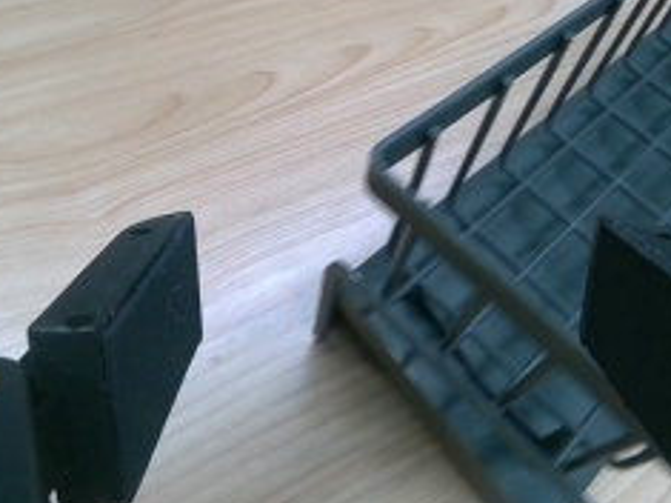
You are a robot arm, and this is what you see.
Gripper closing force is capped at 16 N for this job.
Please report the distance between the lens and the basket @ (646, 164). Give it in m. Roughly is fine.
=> In camera coordinates, the basket @ (646, 164) has a depth of 0.26 meters.
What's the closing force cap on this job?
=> 16 N
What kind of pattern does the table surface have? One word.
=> Woodgrain
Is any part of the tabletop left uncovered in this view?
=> Yes, a good part of the tabletop is bare.
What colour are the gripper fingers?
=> Black
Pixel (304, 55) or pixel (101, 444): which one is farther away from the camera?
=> Of pixel (304, 55) and pixel (101, 444), the more remote from the camera is pixel (304, 55).
